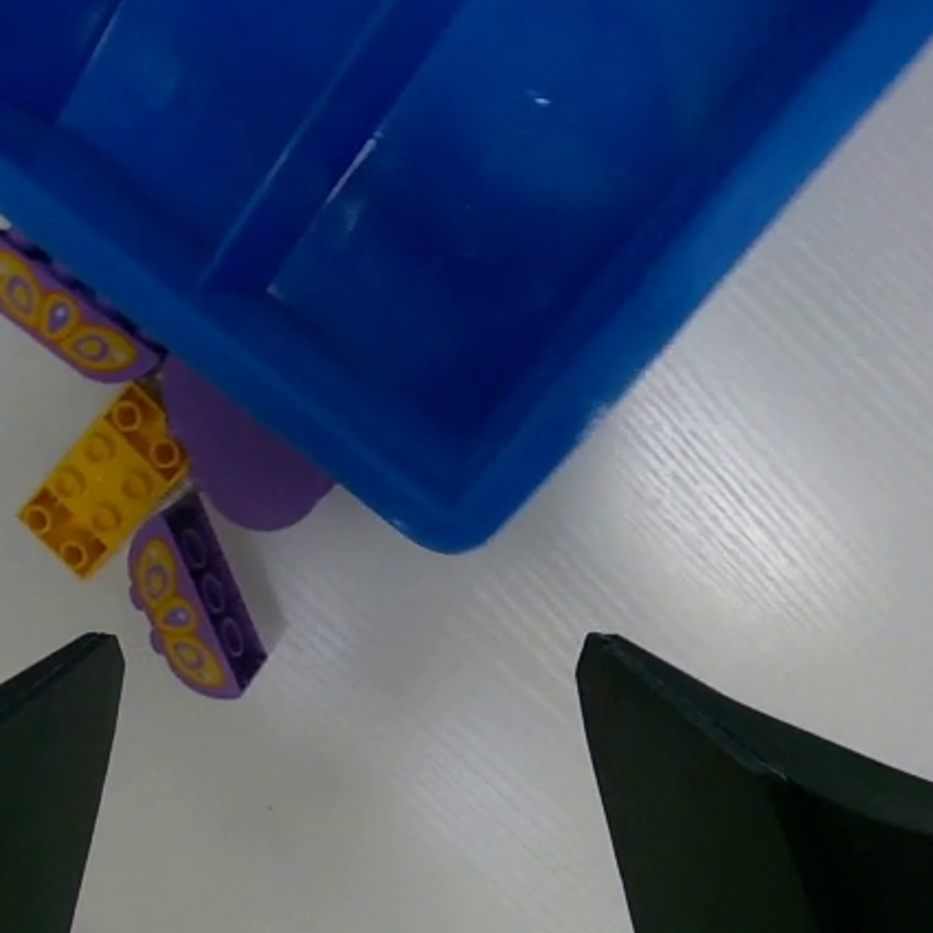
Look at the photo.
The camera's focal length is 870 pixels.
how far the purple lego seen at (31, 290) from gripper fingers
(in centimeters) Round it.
16 centimeters

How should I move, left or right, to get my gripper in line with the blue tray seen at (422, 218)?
Right

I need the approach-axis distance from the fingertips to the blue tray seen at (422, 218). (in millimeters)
152 millimeters

